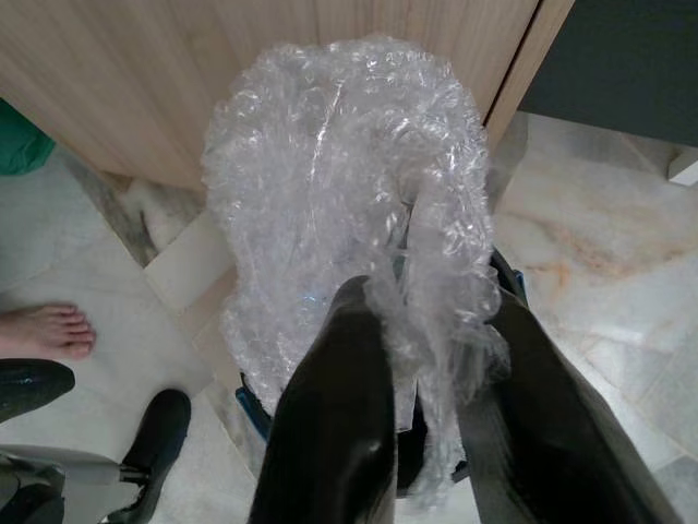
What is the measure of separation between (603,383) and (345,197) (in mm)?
705

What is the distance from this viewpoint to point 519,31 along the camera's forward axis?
9.61 inches

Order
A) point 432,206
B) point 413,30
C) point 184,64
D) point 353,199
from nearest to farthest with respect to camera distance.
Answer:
point 432,206 < point 353,199 < point 413,30 < point 184,64

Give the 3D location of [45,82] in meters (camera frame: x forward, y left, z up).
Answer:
(0.437, 0.306, 0.178)

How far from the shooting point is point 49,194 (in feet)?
2.566

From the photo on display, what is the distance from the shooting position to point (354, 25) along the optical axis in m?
0.264

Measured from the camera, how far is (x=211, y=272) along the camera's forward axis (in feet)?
2.370

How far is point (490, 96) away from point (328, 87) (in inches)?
8.94

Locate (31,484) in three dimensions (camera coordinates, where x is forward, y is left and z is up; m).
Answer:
(0.359, 0.261, -0.183)

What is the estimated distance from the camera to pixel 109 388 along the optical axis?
685 mm

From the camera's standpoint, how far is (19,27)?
35.4 cm

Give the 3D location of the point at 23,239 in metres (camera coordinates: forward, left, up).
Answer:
(0.761, 0.571, 0.036)

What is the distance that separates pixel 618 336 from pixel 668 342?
7.5 cm

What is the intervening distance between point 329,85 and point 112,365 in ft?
2.359

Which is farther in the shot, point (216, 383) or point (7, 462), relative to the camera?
point (216, 383)

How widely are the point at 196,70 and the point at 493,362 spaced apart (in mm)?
365

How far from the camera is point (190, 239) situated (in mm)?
737

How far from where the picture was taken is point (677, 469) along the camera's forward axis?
0.641 m

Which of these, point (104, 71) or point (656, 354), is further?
point (656, 354)

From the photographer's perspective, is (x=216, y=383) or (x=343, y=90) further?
(x=216, y=383)

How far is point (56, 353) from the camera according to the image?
26.86 inches

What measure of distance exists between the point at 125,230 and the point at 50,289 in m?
0.155

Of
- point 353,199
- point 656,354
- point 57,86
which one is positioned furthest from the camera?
point 656,354
